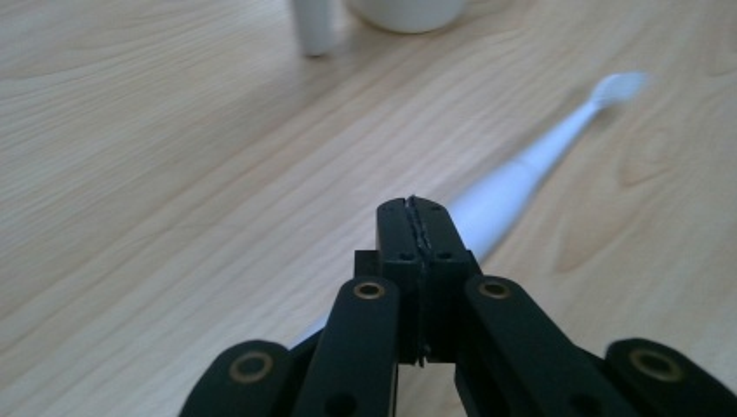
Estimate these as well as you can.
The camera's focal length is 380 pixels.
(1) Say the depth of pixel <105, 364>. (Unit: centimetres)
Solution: 12.9 cm.
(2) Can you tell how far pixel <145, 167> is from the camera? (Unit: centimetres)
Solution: 16.0 cm.
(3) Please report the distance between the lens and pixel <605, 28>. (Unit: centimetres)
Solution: 21.2 cm.
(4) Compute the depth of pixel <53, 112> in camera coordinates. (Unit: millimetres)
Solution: 168 mm.
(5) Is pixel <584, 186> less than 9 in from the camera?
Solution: Yep.
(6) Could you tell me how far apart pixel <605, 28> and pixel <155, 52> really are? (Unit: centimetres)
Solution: 24.3 cm.
